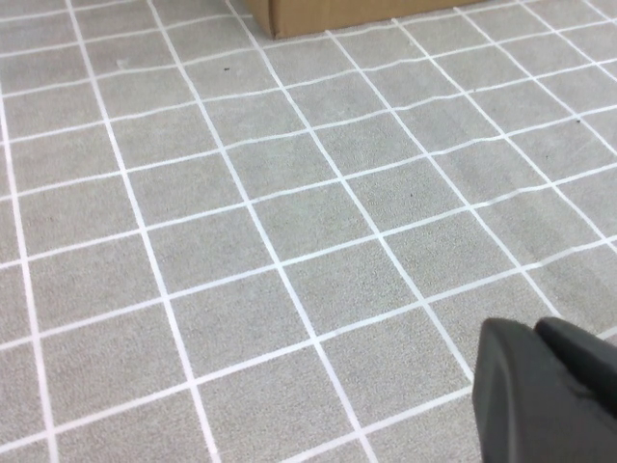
[request] Tell me the distance from the viewpoint to point column 546, row 185.
[reply] 29.1cm.
[request] Check: point column 321, row 270 nearer than 11cm to camera? (Y/N)
[reply] N
[request] Depth of point column 531, row 36 from the viewer?
[reply] Around 38.2cm.
[request] Distance of point column 374, row 332 from the lens?
[reply] The camera is 23.1cm from point column 374, row 332.
[request] How far into the scene is point column 40, row 292, counting from the camera?
[reply] 23.6cm or so.
